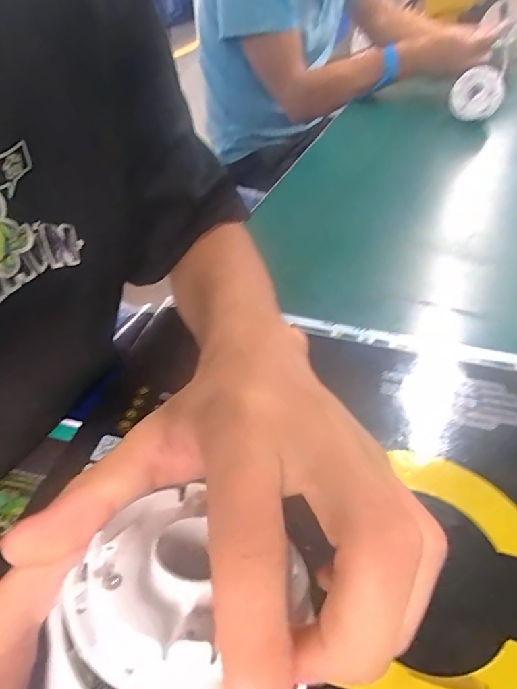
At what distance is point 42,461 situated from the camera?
31.1cm

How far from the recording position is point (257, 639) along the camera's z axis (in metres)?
0.100

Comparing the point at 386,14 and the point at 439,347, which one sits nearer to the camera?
the point at 439,347

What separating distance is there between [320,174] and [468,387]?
780mm

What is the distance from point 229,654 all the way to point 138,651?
2.3cm

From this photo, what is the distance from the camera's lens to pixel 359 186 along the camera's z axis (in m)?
0.956

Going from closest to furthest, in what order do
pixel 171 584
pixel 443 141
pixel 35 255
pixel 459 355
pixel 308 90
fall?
pixel 171 584 → pixel 35 255 → pixel 459 355 → pixel 443 141 → pixel 308 90

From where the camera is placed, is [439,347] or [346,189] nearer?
[439,347]

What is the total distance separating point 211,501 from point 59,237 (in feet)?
0.663

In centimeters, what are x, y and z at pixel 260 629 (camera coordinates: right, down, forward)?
(0.0, 6.3, 10.1)

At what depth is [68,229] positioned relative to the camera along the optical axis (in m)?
0.262

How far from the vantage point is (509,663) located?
21.9 cm

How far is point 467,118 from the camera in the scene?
73.8 centimetres

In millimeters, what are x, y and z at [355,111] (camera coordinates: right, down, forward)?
(196, -472, 914)

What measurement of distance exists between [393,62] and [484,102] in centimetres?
18.1

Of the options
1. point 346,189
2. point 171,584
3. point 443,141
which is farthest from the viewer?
point 346,189

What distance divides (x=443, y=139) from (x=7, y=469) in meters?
0.807

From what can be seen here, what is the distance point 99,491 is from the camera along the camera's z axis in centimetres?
13.5

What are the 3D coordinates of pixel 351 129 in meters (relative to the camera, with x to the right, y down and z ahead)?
(0.193, -0.443, 0.930)

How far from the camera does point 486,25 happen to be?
909mm

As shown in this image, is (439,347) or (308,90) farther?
(308,90)

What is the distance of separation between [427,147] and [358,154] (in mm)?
165

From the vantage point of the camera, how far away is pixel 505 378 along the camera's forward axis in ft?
1.146
